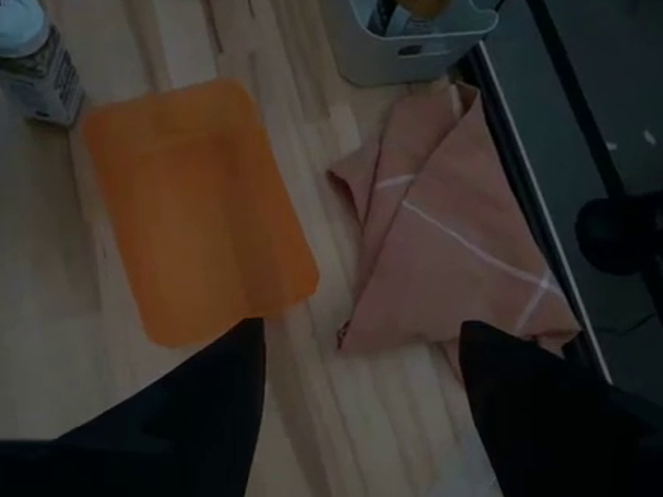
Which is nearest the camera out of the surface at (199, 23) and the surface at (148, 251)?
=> It's the surface at (148, 251).
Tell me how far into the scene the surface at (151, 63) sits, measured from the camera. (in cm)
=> About 44.2 cm.
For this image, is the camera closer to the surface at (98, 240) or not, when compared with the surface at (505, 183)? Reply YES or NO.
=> YES
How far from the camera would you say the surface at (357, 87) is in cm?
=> 48.7 cm, roughly.
